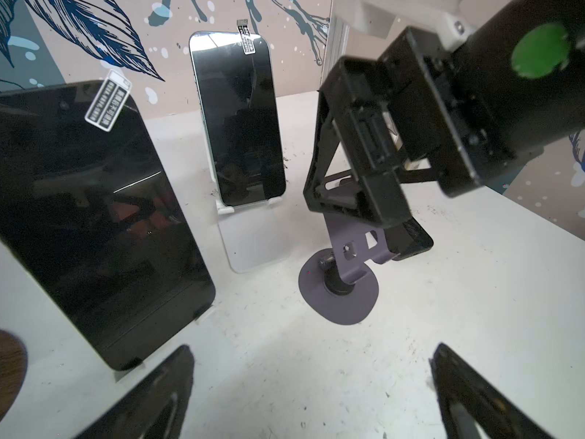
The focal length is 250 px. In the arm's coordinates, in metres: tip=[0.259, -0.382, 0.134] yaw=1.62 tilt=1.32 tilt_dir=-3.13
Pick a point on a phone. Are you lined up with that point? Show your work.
Phone: at (233, 75)
Spot straight below the gripper: (284, 430)
Offset right in the image ≈ -0.074 m
Offset up in the image ≈ 0.211 m
Image right, in the arm's axes = (cos(yaw), sin(yaw)) = (cos(1.62), sin(1.62)) = (-0.049, 0.999)
Image up, in the arm's axes = (-sin(yaw), cos(yaw)) = (-0.999, -0.049)
Move = offset right × image right + offset up × image up = -0.074 × (-0.049, 0.999) + 0.211 × (-0.999, -0.049) = (-0.207, -0.084) m
New position = tip + move = (0.259, -0.382) + (-0.207, -0.084) = (0.052, -0.466) m
Distance to move = √((-0.207)² + (-0.084)²) = 0.223 m
Lined up (within 0.02 m)? 0.223 ≥ 0.02, so no
